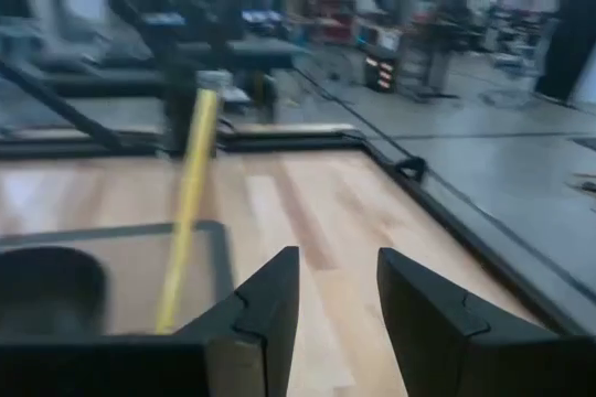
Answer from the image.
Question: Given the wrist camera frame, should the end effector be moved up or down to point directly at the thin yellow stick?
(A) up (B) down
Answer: A

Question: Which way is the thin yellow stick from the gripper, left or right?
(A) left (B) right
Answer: A

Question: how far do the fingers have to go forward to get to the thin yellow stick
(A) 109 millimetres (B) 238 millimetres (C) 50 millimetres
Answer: A

